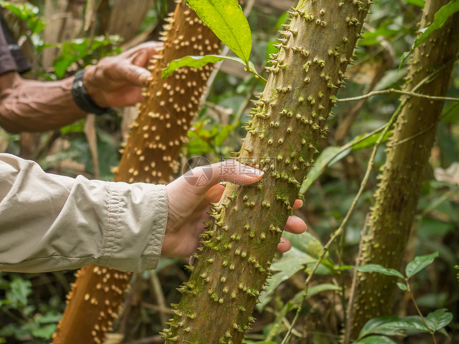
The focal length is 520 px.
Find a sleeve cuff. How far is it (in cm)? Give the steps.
Position in the image: (135, 226)
Edge pixels: (126, 270), (143, 183)
Apparent size = √((143 - 126)² + (270 - 183)²) = 89 px
Physical size ≈ 11.3 cm
Distance from the camera = focal length × physical size / apparent size = 520 × 11.3 / 89 = 66.0 cm
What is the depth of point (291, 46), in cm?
63.4
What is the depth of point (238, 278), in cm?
62.9
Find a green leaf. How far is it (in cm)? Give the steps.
Position in the image: (200, 63)
Edge pixels: (161, 72), (253, 63)
Apparent size = √((253 - 161)² + (72 - 63)²) = 92 px
Physical size ≈ 12.4 cm
Distance from the camera = focal length × physical size / apparent size = 520 × 12.4 / 92 = 70.1 cm
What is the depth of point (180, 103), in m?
0.955
